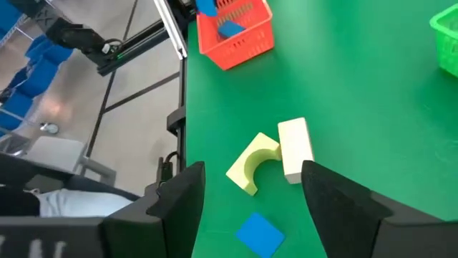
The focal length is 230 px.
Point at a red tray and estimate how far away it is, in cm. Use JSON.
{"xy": [236, 36], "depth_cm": 31.7}
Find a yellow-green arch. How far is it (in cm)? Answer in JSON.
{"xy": [255, 164], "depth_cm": 26.0}
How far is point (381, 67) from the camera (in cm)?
25.8
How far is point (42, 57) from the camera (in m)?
2.47
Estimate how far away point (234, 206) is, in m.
0.26
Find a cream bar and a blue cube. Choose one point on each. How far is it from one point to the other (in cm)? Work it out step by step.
Cream bar: pixel (293, 149), depth ≈ 22.4 cm
Blue cube: pixel (260, 234), depth ≈ 21.6 cm
Offset across the image ≈ 8.5 cm
Depth offset = 22.4 - 21.6 = 0.8 cm
Total distance = √(offset across the image² + depth offset²) = √(8.5² + 0.8²) = 8.5 cm
